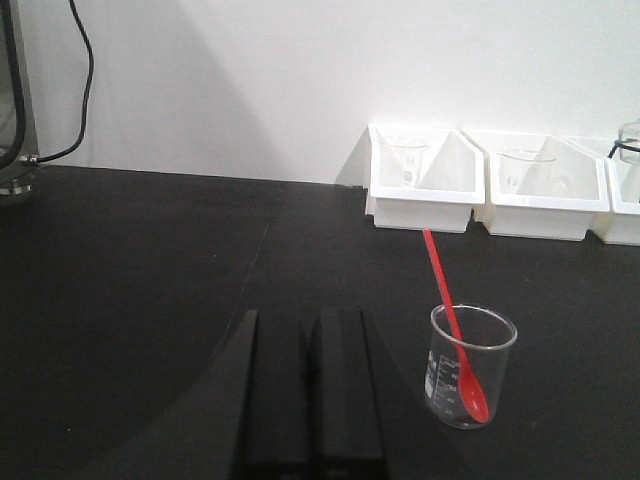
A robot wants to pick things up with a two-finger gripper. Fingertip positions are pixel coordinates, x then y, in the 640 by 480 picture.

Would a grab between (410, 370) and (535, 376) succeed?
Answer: Yes

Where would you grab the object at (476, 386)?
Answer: [[402, 336], [522, 339]]

